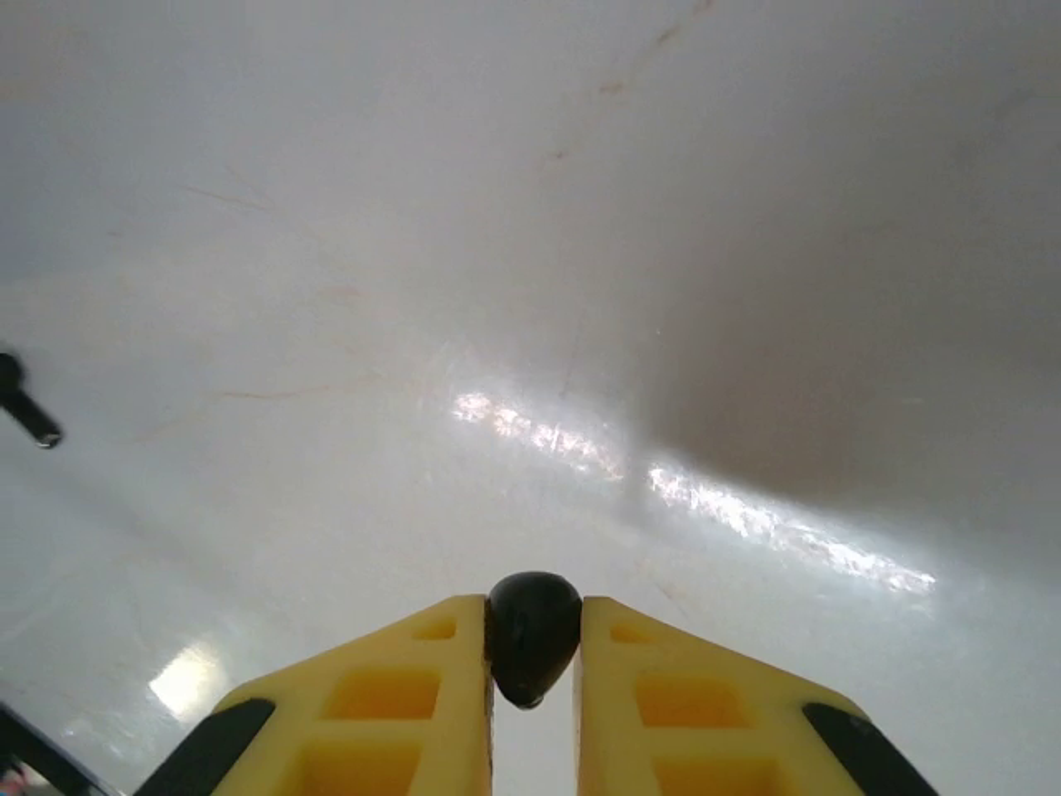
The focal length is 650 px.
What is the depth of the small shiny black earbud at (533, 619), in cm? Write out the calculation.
Real span ≈ 1.7 cm
Edges: (533, 571), (533, 707)
Span in pixels = 707 - 571 = 136 px
Depth = focal length * real span / span in pixels = 650 * 1.7 / 136 = 8.1 cm
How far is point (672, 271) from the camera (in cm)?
9.8
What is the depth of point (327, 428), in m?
0.14
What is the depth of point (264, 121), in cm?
12.2
